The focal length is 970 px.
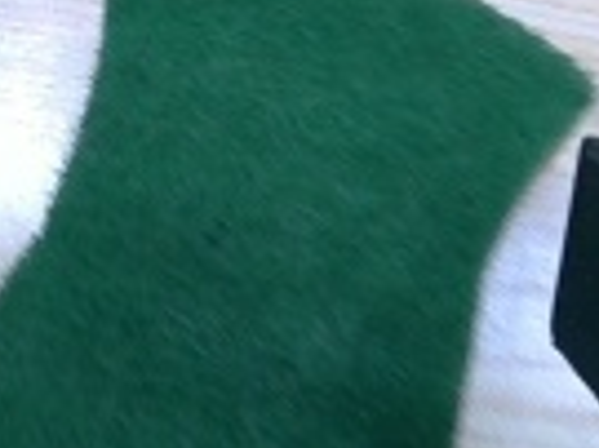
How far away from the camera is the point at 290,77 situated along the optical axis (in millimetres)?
140

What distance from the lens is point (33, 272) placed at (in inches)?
4.98

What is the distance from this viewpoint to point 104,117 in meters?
0.14

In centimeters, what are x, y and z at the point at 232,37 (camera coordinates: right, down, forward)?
(-1.0, -2.8, 14.1)

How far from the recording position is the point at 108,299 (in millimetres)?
126

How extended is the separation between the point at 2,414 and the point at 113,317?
1.9 centimetres

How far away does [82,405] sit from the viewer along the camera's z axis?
122 millimetres

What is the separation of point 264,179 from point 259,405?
31mm

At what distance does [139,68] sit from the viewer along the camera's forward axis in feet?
0.46

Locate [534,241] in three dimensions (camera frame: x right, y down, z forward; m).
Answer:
(0.037, 0.003, 0.163)

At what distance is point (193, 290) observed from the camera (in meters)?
0.13

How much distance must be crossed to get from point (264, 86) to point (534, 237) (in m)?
0.05

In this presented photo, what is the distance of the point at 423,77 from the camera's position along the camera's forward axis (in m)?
0.14

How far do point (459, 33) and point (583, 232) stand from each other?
0.167 feet

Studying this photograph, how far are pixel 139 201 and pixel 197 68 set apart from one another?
0.02 meters

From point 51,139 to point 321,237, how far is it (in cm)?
5.8

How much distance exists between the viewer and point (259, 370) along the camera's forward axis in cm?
12.5

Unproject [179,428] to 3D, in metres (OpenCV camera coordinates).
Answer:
(-0.015, 0.025, 0.122)
